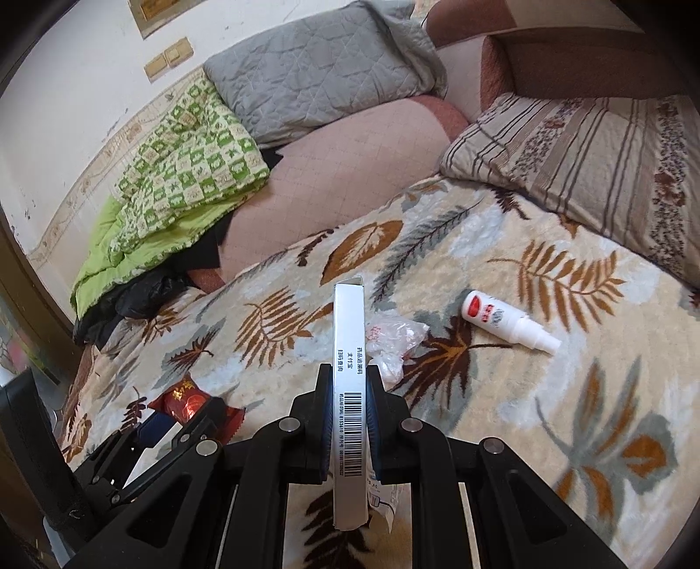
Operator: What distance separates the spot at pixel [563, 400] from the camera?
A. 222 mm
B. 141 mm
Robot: B.
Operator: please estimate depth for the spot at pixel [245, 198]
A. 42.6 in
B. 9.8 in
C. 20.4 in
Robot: C.
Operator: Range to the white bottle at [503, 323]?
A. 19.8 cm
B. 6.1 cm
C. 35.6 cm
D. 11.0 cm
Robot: A.
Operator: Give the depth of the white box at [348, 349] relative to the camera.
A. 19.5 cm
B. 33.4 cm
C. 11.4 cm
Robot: C.
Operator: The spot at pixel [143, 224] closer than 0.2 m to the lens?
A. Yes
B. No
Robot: B.
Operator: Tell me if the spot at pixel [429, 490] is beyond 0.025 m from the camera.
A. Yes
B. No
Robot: A.
